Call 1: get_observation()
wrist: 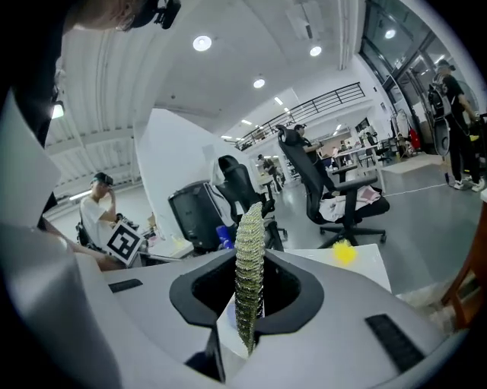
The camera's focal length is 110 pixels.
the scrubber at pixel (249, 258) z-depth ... 79 millimetres
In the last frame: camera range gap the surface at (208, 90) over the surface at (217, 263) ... 3836 millimetres
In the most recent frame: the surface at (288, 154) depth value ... 709 millimetres
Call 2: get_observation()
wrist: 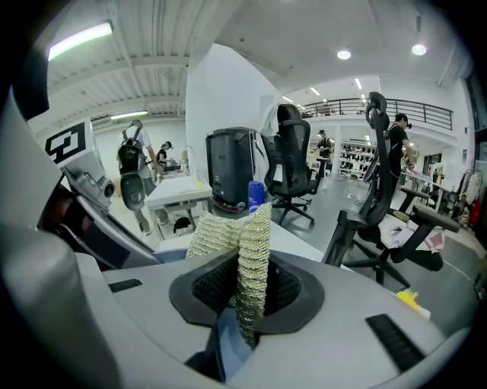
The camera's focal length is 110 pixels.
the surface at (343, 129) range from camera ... 3800 millimetres
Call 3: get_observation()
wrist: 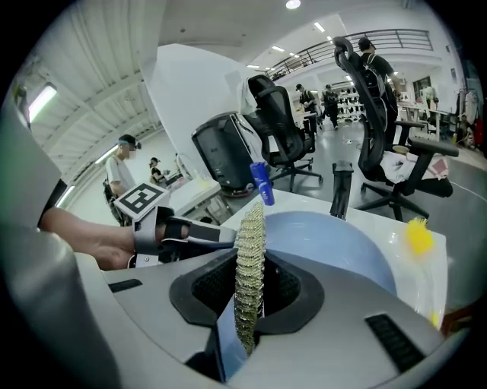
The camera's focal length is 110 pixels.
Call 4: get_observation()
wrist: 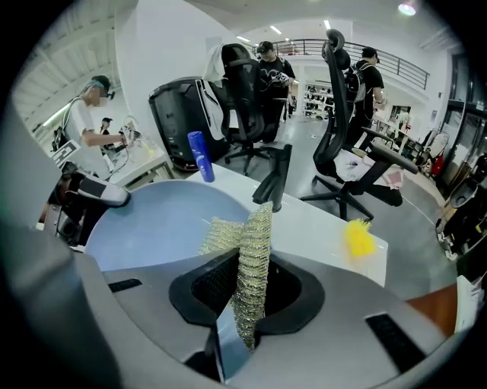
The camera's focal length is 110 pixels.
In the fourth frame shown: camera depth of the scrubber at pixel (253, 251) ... 84 millimetres
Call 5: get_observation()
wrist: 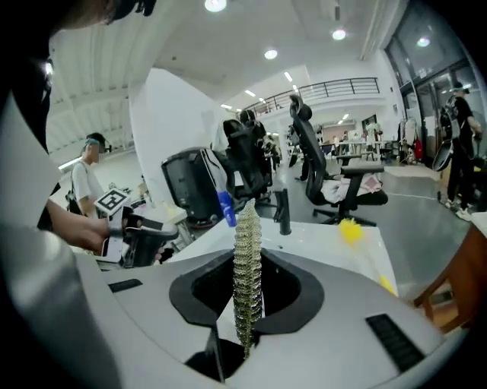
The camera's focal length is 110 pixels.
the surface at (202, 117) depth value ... 2074 millimetres
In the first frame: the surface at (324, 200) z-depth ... 662 millimetres
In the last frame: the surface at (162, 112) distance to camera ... 1431 millimetres
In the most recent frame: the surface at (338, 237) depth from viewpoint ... 318 millimetres
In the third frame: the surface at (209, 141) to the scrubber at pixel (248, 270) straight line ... 1442 millimetres
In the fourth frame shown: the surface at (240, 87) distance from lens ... 688 millimetres
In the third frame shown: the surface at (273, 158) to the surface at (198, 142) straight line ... 1048 millimetres
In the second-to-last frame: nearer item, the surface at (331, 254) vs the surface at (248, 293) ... the surface at (248, 293)
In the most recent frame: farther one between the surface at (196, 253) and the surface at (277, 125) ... the surface at (277, 125)
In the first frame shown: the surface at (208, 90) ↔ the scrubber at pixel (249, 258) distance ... 6292 millimetres
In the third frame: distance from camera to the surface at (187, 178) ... 1637 millimetres
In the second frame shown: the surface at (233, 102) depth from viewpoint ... 1693 millimetres
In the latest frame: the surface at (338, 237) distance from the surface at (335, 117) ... 6041 millimetres
